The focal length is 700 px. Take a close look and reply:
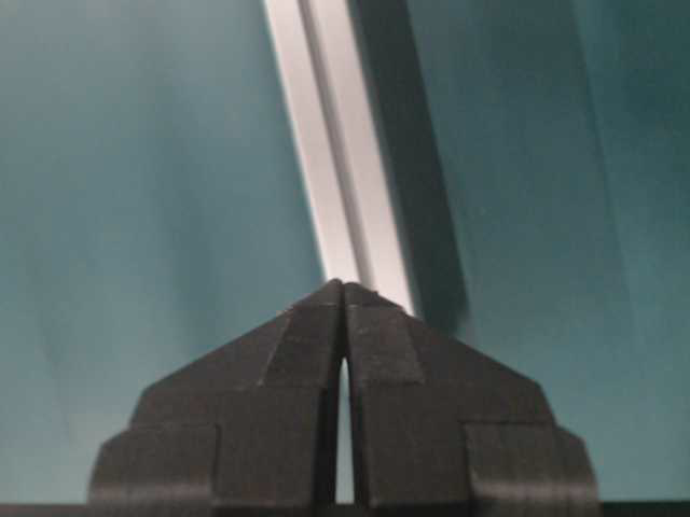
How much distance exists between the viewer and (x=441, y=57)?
0.300 meters

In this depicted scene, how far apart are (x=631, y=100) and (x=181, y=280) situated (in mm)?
209

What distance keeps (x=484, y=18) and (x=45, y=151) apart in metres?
0.201

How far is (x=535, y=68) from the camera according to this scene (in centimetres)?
29.6

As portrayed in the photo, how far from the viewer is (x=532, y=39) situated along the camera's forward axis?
0.965ft

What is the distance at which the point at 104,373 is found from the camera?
1.058 ft

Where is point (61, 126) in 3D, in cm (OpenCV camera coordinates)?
(-12.4, -6.4, 31.3)

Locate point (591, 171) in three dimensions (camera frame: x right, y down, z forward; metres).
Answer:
(0.106, -0.041, 0.296)

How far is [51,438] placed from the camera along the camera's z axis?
32.8 cm

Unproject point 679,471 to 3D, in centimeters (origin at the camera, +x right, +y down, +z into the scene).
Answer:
(14.9, 8.9, 30.6)

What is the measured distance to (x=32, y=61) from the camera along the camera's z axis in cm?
31.0

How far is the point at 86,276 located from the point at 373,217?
0.463 ft

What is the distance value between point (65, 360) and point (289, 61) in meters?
0.173

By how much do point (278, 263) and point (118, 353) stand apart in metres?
0.085

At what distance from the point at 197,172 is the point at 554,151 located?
0.157 meters

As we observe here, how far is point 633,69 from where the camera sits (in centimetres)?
28.9

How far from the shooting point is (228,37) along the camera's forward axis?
308mm

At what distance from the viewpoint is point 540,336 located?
12.15 inches
